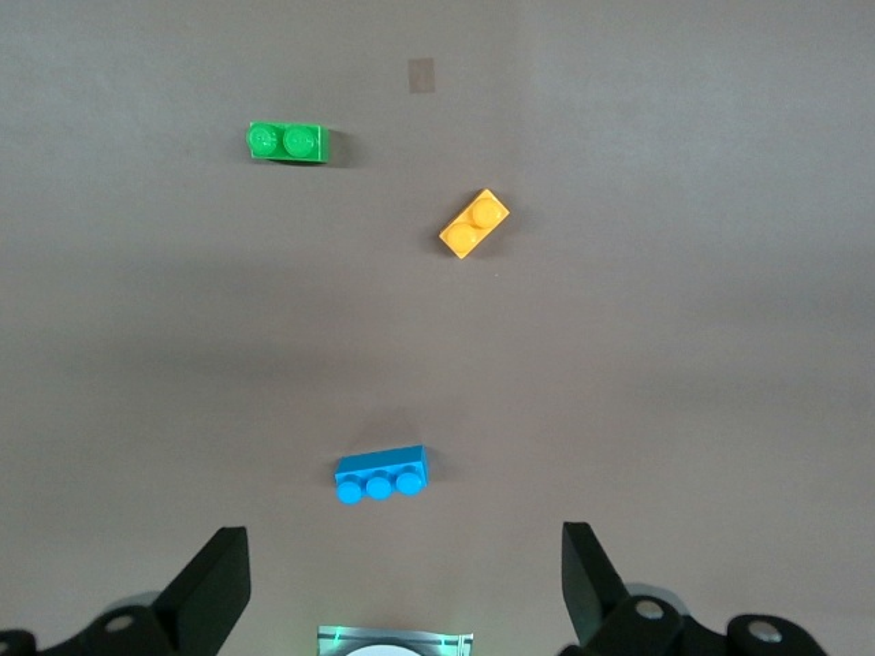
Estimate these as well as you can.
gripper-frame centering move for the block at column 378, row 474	left by 0.058 m; down by 0.121 m
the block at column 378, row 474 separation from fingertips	0.408 m
